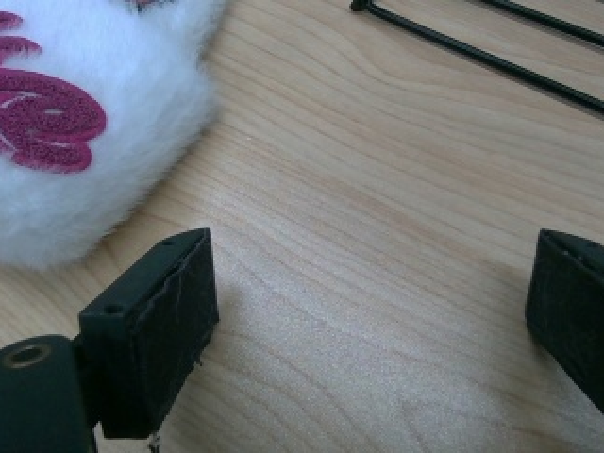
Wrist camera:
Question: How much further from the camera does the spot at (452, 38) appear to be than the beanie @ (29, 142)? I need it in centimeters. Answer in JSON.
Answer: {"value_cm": 4.9}

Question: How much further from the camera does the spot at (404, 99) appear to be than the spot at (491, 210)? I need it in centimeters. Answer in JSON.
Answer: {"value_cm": 2.3}

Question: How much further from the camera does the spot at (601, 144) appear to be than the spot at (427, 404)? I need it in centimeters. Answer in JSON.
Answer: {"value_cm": 3.0}

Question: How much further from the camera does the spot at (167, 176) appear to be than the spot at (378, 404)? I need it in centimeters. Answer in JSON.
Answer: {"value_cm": 3.6}

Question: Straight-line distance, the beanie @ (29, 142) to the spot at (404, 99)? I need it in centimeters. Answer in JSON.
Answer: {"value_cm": 10.6}

